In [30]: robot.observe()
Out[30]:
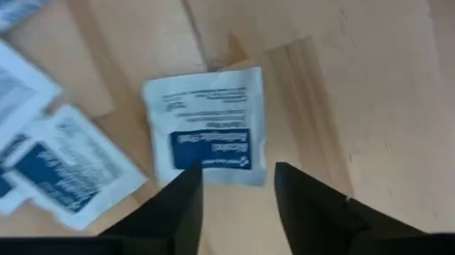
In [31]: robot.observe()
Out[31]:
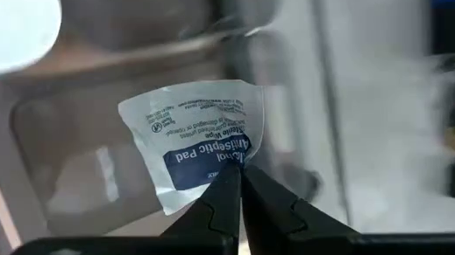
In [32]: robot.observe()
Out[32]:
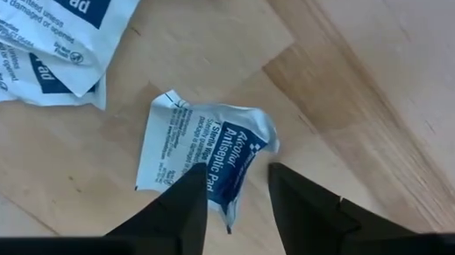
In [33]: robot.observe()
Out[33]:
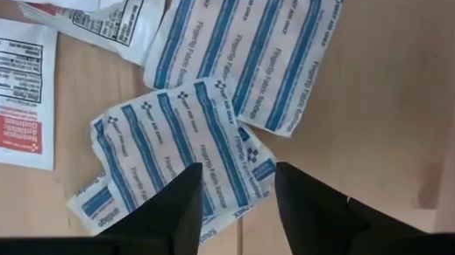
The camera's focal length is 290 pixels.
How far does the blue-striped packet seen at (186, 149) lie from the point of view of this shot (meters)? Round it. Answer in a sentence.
The blue-striped packet seen at (186, 149) sits 0.12 m from the camera.
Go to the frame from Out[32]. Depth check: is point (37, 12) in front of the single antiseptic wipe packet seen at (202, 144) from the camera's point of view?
yes
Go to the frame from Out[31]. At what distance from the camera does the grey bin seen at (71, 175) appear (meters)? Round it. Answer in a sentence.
From the look of it, the grey bin seen at (71, 175) is 0.21 m from the camera.
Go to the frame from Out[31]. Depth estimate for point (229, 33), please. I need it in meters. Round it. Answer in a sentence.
The camera sees point (229, 33) at a depth of 0.27 m.
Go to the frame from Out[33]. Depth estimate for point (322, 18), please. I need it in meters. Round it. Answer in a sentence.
Relative to the camera, point (322, 18) sits at a depth of 0.11 m.
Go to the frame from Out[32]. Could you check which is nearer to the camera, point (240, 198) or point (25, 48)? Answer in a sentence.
Looking at point (240, 198) and point (25, 48), what sits nearer the lens is point (25, 48).
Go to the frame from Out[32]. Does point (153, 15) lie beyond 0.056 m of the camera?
yes
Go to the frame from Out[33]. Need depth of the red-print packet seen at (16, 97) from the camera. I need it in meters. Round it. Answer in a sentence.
The distance from the camera to the red-print packet seen at (16, 97) is 0.12 m.
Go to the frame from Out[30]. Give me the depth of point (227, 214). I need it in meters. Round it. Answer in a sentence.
The range from the camera to point (227, 214) is 0.14 m.
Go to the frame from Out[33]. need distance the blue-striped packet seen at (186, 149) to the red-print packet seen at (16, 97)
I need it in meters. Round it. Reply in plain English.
Straight-line distance, the blue-striped packet seen at (186, 149) to the red-print packet seen at (16, 97): 0.07 m.
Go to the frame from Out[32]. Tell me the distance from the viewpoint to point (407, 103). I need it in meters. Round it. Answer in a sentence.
The distance between the lens and point (407, 103) is 0.10 m.
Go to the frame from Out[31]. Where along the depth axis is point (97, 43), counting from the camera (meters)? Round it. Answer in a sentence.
The z-distance from the camera to point (97, 43) is 0.21 m.
